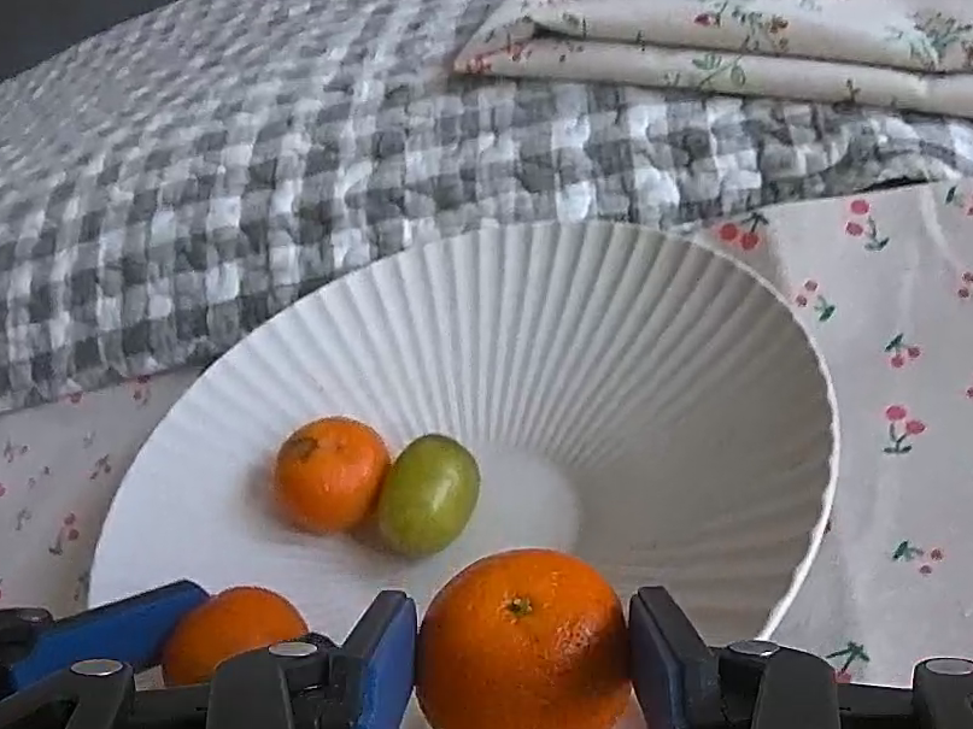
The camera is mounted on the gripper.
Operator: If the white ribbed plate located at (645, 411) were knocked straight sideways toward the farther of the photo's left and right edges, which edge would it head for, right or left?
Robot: left
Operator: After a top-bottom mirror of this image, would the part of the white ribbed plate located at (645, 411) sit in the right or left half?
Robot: right
